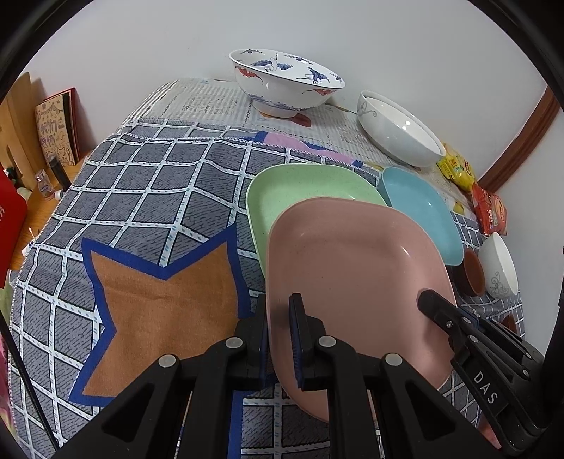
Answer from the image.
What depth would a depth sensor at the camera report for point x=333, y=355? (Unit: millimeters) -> It's 69mm away.
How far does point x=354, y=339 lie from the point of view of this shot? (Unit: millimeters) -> About 132mm.
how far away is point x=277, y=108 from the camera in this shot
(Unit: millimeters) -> Roughly 271mm from the viewpoint.
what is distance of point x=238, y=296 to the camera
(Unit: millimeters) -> 139mm from the camera.
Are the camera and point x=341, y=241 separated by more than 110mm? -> yes
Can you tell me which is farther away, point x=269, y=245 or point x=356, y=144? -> Point x=356, y=144 sits farther back.
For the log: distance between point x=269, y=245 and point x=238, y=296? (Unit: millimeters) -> Approximately 41mm.
